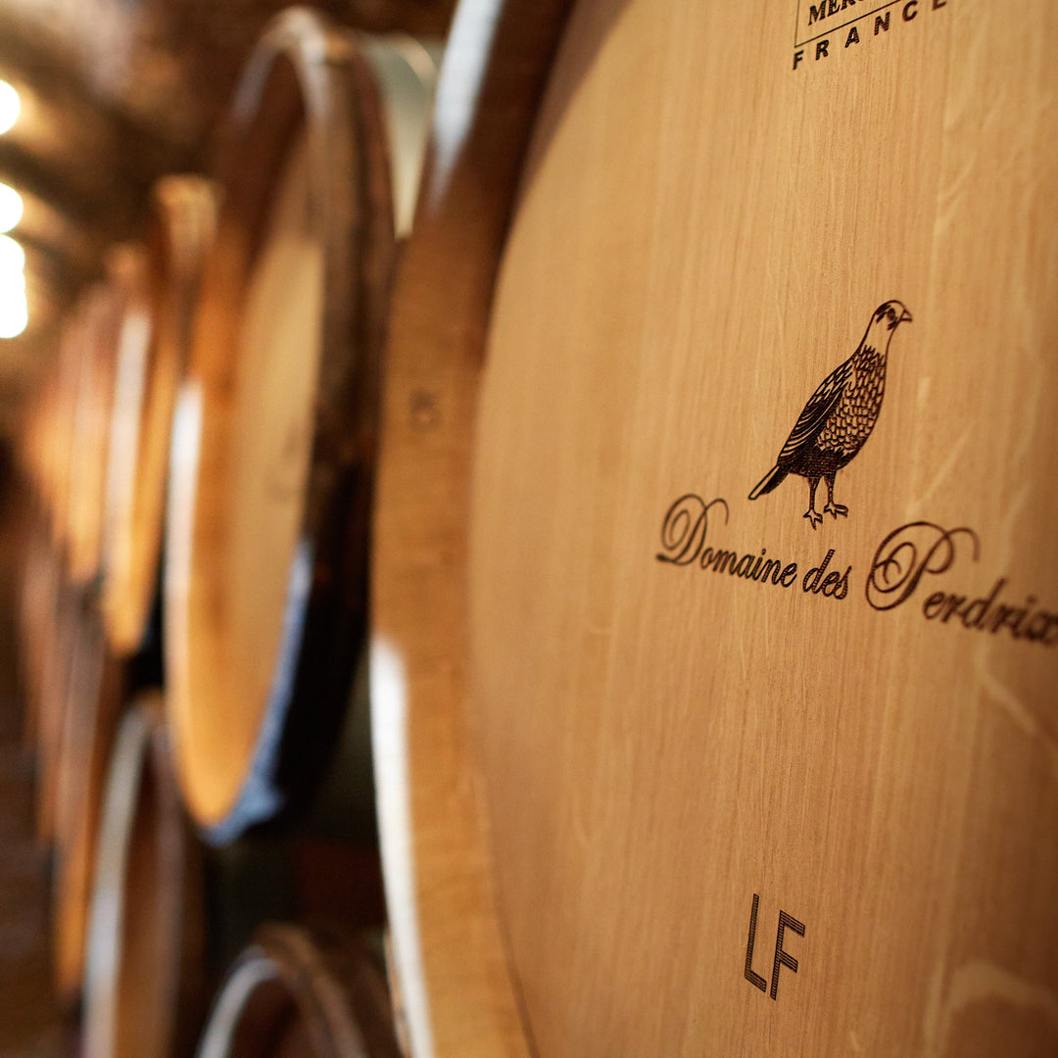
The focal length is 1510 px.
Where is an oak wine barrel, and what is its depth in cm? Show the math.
Pixel: (285, 415)
Edges: (234, 835), (335, 28)
Size in pixels = √((335 - 234)² + (835 - 28)²) = 813 px
Physical size ≈ 60.2 cm
Distance from the camera = focal length · physical size / size in pixels = 1510 · 60.2 / 813 = 111.8 cm
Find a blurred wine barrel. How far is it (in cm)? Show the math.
Pixel: (151, 405)
Edges: (118, 649), (185, 175)
Size in pixels = √((185 - 118)² + (649 - 175)²) = 479 px
Physical size ≈ 56.9 cm
Distance from the camera = focal length · physical size / size in pixels = 1510 · 56.9 / 479 = 179.4 cm
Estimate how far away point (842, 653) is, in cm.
56.5
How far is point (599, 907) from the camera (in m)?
0.687
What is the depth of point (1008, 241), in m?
0.524
